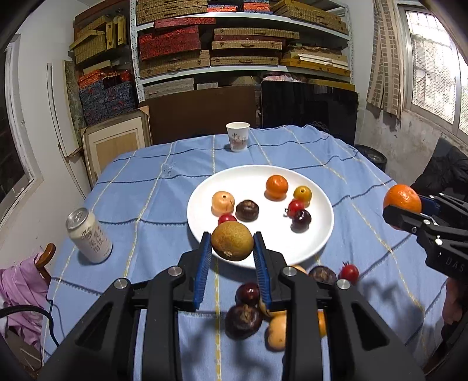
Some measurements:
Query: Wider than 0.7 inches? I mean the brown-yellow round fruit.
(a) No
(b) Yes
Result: (b)
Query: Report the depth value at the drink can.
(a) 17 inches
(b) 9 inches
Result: (b)
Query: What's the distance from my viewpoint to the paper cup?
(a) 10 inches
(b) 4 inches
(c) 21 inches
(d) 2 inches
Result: (c)
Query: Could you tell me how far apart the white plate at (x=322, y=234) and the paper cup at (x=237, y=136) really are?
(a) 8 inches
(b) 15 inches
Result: (b)
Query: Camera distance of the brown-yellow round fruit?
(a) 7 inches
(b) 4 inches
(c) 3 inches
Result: (b)
